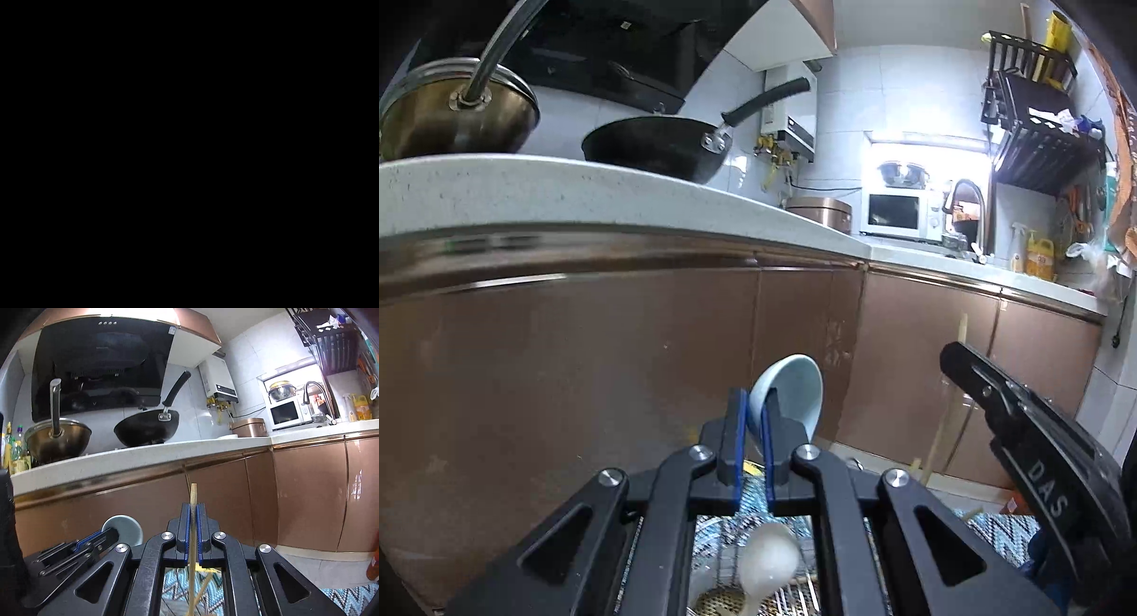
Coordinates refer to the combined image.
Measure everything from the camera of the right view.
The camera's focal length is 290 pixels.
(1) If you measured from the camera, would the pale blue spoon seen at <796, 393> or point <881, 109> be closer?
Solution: The pale blue spoon seen at <796, 393>.
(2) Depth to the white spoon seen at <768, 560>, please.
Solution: ~11.8 centimetres.
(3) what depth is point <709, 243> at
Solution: ~28.8 centimetres.
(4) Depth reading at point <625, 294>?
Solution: ~22.1 centimetres.
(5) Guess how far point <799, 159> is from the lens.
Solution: ~143.7 centimetres.
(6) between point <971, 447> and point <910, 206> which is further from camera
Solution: Point <910, 206>.
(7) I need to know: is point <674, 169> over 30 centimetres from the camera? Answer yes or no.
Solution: Yes.
